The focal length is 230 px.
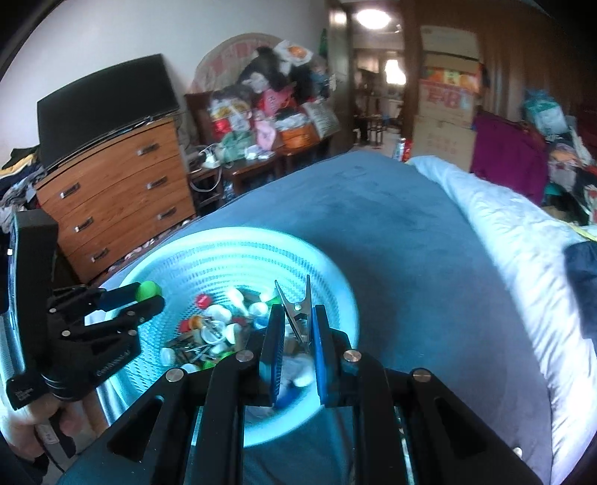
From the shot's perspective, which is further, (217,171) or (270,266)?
(217,171)

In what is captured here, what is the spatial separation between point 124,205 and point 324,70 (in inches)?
78.21

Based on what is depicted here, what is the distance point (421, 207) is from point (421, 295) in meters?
0.40

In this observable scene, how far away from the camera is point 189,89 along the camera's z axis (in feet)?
3.70

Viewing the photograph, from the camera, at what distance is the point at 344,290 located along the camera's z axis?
0.974 ft

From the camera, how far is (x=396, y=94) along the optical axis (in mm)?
3050

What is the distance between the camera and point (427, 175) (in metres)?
0.89

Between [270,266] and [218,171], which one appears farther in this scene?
[218,171]

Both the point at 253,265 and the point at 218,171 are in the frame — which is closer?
the point at 253,265

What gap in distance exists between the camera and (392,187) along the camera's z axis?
79.8 cm

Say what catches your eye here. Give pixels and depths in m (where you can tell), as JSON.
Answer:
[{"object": "metal clip", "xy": [296, 316], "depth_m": 0.117}, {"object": "white duvet", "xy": [503, 232]}, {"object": "wooden dresser", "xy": [112, 186], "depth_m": 0.772}]

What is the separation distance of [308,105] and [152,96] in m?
1.23

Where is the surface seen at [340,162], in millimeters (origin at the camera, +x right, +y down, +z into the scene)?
(197, -417, 998)

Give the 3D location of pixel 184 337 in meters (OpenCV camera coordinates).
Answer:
(-0.182, 0.137, 0.316)

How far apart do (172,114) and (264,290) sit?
1.23m

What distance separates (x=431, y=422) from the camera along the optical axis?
4.3cm

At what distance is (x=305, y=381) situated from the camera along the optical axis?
9.63 inches

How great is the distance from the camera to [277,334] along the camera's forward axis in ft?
0.30
